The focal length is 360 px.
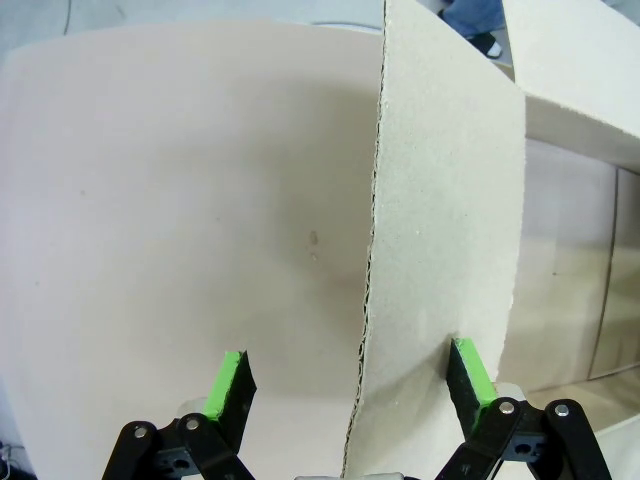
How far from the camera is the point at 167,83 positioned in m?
0.249

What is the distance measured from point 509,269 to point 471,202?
0.052 m

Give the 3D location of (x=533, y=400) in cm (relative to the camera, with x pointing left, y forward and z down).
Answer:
(-21.8, 30.2, 15.8)

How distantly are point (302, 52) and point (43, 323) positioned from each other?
325 millimetres

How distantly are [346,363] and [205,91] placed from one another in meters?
0.245

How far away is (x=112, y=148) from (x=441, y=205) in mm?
253

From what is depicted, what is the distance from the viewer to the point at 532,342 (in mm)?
306

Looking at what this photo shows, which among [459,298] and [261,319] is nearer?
[459,298]

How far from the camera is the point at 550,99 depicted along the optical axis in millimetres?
186

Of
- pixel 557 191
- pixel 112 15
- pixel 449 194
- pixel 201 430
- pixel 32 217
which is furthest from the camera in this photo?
pixel 112 15

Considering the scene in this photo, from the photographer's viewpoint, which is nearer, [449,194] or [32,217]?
[449,194]

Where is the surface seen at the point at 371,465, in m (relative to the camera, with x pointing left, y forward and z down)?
(-0.019, 0.115, 0.080)

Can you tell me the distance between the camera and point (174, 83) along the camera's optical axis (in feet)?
0.818

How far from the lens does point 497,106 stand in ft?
0.456

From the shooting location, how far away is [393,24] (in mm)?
97

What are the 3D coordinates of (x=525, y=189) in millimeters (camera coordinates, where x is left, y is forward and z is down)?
(-185, 289, -51)

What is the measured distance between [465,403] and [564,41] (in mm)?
250

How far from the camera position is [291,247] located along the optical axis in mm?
274

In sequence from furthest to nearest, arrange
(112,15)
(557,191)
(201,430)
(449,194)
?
(112,15) → (557,191) → (449,194) → (201,430)

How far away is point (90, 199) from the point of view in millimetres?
251

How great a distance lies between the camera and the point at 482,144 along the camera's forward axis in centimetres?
13.1

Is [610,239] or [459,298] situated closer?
[459,298]

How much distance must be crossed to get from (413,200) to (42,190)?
0.301 meters
